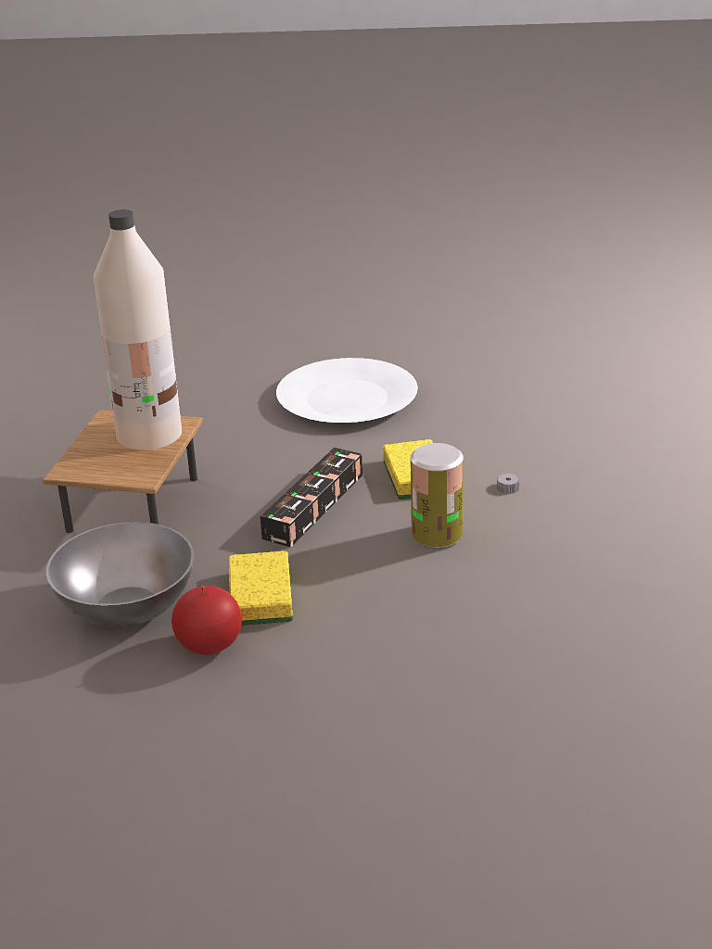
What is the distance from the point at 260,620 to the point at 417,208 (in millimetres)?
1439

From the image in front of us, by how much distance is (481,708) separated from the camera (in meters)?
1.442

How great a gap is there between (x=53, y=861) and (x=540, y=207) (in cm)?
189.3

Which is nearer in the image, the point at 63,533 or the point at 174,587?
the point at 174,587

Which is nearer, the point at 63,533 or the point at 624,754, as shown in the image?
the point at 624,754

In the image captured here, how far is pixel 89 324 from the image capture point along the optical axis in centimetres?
234.8

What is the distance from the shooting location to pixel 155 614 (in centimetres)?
156.1

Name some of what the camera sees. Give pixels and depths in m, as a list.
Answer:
- plate (347, 390): 2.088 m
- box (311, 497): 1.757 m

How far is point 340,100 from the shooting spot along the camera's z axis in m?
3.540

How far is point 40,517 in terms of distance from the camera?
1.806 m

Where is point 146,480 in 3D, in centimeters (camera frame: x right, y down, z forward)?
(-26.8, 0.8, 170.4)

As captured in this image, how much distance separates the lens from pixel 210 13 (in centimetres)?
424.0

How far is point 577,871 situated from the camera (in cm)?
124.2

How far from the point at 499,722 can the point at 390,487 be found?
496 millimetres

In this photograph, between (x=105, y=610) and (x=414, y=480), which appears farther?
(x=414, y=480)

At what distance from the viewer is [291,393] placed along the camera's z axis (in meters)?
2.068

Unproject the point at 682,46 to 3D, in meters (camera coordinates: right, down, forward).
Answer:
(0.955, -1.251, 3.910)

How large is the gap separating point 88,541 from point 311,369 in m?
0.597
